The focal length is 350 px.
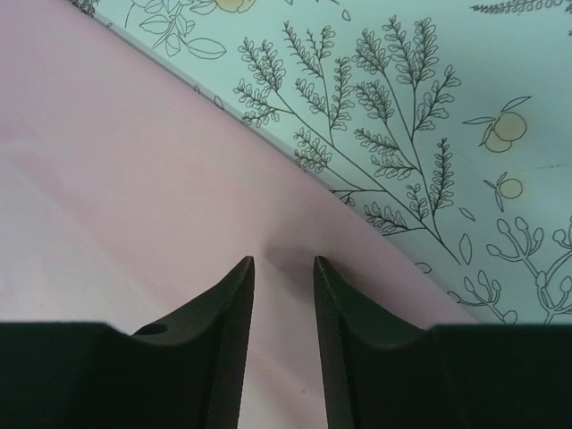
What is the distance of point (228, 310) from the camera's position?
88 millimetres

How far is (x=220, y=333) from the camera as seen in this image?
0.247 feet

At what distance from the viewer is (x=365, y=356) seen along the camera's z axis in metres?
0.05

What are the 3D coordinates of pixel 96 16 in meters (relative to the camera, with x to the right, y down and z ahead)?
(-0.095, -0.101, 0.174)

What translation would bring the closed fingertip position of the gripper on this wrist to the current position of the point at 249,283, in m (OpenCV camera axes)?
(-0.012, 0.005, -0.022)

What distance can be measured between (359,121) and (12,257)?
10.72 inches

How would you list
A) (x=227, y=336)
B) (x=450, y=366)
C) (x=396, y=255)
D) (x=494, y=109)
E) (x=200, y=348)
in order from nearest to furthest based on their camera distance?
(x=450, y=366) < (x=200, y=348) < (x=227, y=336) < (x=494, y=109) < (x=396, y=255)

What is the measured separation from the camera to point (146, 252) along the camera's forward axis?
197mm

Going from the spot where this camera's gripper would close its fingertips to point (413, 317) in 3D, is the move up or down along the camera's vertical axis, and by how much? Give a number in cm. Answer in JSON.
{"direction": "down", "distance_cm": 2.1}

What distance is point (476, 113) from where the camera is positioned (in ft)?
0.38

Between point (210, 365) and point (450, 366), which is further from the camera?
point (210, 365)

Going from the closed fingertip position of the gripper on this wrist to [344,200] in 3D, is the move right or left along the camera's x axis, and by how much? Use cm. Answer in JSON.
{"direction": "right", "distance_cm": 2.5}

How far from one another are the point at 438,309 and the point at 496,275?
0.98 inches

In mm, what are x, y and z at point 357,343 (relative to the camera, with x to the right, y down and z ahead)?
(12, 22, 61)

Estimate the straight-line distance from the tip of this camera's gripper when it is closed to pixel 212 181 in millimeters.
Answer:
53

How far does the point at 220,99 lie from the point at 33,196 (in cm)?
16.1

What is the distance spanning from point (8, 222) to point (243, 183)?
0.20m

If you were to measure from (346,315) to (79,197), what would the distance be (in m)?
0.19

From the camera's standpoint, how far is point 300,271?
159 mm

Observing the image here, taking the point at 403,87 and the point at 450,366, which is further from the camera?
the point at 403,87

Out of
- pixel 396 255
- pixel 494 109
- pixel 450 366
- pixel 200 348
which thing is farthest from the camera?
pixel 396 255

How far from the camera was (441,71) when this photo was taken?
118 mm

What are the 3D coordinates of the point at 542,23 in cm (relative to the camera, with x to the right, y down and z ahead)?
(7.7, -5.8, 10.4)

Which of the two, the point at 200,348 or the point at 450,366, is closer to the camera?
the point at 450,366

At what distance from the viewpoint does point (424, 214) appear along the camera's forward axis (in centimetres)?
13.1

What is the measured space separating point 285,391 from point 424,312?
0.279ft

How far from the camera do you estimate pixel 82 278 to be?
0.23 meters
